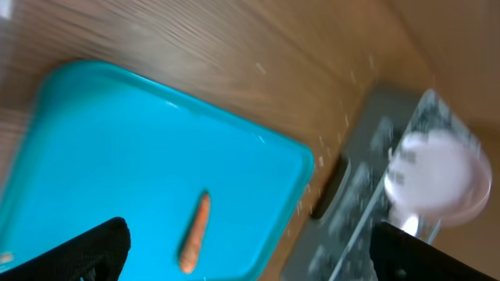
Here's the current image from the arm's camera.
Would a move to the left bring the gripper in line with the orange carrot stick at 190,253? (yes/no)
Yes

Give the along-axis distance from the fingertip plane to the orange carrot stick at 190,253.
193 mm

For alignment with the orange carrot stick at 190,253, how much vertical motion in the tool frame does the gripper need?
Down by 242 mm

